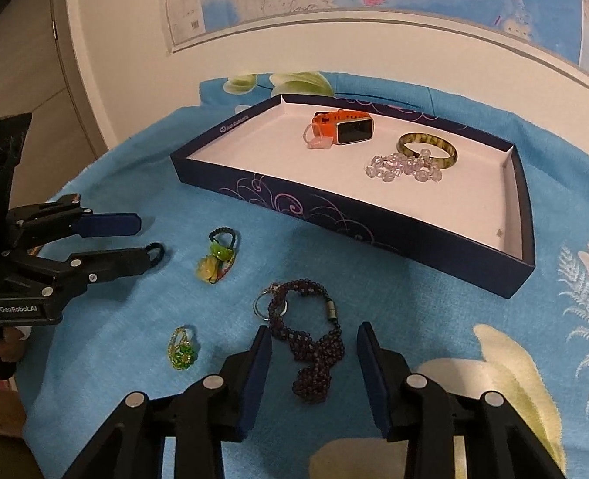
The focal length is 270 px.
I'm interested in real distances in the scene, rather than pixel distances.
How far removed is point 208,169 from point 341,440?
20.5 cm

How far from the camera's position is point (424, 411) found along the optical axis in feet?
0.18

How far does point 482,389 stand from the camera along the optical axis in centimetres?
8.8

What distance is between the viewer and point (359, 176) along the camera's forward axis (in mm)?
215

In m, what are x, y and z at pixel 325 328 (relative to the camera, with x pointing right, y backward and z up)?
(0.015, -0.127, -0.044)

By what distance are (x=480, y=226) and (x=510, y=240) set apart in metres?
0.03

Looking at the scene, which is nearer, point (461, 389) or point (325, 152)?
point (461, 389)

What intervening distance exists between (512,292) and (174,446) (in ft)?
0.65

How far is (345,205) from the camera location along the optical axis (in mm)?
151

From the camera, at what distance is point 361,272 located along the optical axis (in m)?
0.15

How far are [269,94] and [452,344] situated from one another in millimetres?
457

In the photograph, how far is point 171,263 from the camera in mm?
173

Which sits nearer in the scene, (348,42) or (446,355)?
(446,355)

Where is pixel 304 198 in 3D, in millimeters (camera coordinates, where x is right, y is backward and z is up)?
(6, -168, 26)

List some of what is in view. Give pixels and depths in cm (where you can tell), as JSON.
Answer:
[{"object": "clear bead bracelet", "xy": [403, 168]}, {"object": "black ring", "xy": [159, 254]}, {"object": "dark blue tray", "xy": [354, 222], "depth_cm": 15.6}, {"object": "green bangle", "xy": [426, 149]}, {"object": "dark purple bead bracelet", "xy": [311, 344]}, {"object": "green bead ring", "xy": [182, 348]}]

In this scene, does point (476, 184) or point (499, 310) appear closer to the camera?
point (499, 310)

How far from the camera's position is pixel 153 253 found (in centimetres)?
18.2

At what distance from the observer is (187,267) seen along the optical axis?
0.17 meters
